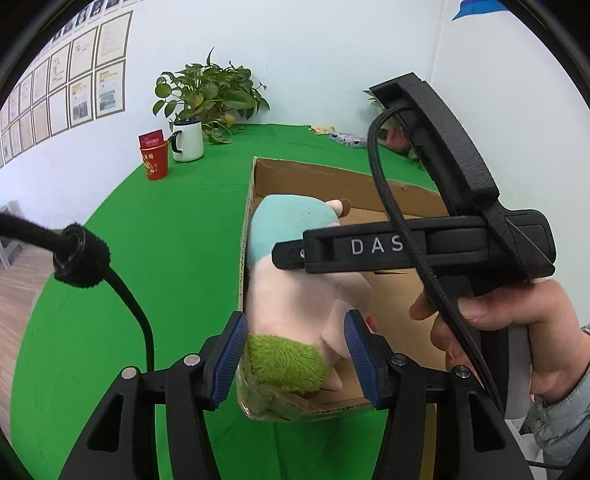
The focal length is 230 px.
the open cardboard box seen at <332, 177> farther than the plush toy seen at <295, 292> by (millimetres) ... 224
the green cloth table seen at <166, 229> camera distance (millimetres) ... 313
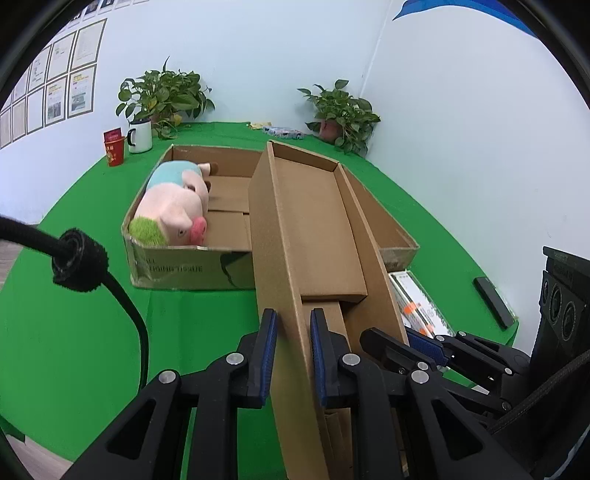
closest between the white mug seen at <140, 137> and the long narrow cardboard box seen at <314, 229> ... long narrow cardboard box
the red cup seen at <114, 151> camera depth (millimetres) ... 460
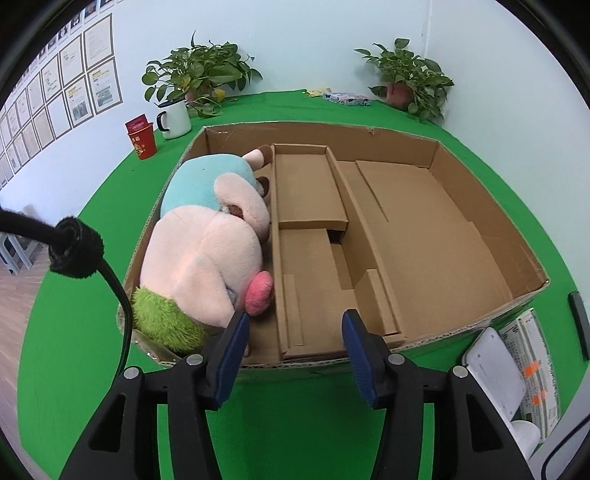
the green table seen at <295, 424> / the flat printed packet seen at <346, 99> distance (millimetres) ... 991
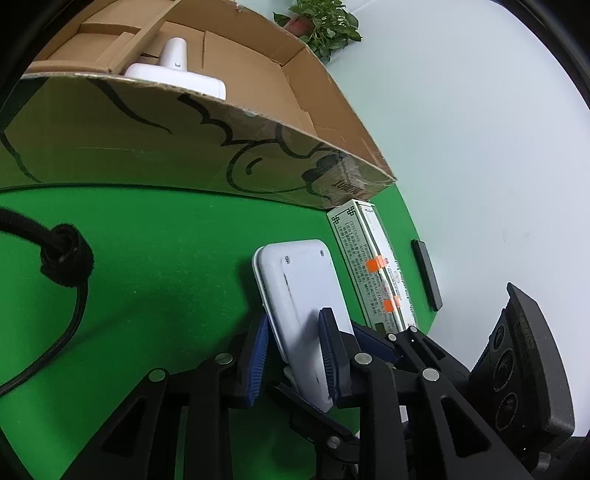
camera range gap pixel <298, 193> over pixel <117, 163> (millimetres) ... 106
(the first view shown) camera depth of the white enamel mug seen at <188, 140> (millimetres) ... 483
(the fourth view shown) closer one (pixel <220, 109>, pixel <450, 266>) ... pixel <220, 109>
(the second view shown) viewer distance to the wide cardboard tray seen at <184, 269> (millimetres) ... 253
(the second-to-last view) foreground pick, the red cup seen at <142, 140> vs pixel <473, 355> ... pixel <473, 355>
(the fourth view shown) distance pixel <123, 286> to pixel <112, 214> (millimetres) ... 39
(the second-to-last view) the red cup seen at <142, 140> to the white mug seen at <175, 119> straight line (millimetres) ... 128
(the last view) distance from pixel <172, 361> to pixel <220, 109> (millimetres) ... 116
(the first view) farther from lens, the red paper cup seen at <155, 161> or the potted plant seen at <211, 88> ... potted plant
